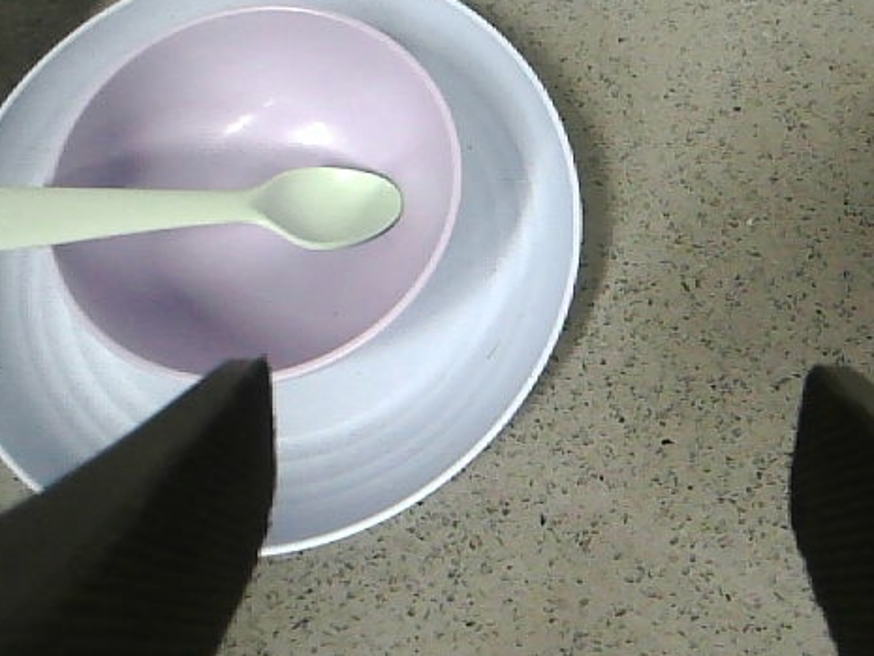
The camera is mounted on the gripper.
Approach-axis distance from fingertips to the bowl @ (252, 94), please.
23.8 cm.

How far forward is the plate, measured from the fingertips along where the gripper points?
17.0 cm.

Left or right of the claw is the bowl @ (252, 94)?
Left.

